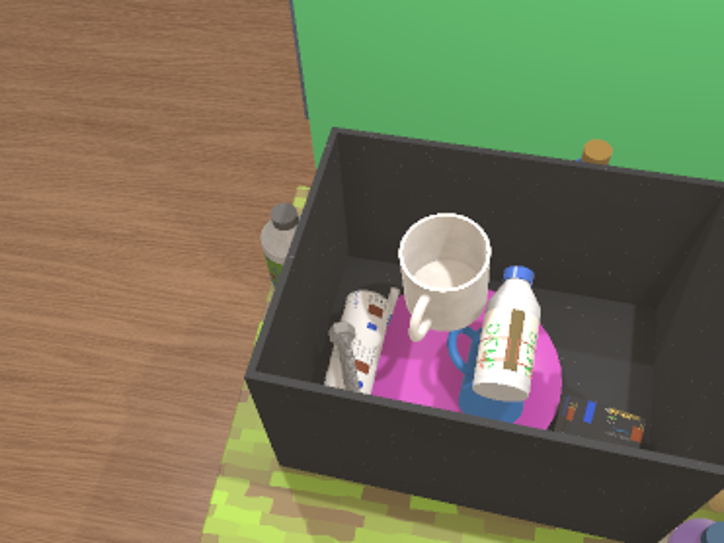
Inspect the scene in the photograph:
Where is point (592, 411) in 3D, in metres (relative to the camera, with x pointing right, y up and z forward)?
(0.240, -0.146, 0.761)

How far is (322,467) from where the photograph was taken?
77.3 cm

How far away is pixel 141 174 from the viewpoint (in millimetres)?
2266

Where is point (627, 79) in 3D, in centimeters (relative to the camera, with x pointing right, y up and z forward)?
(33.4, 24.0, 96.0)

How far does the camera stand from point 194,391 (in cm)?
183.8

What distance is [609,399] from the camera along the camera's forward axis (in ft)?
2.72

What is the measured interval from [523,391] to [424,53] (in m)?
0.49

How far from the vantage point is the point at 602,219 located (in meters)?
0.79

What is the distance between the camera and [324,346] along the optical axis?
884 mm

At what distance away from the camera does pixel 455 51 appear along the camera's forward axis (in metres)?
0.97

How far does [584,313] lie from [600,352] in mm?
55

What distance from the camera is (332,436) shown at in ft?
2.26

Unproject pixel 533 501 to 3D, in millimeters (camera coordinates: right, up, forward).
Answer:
(168, -224, 704)

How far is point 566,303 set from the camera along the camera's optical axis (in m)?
0.91
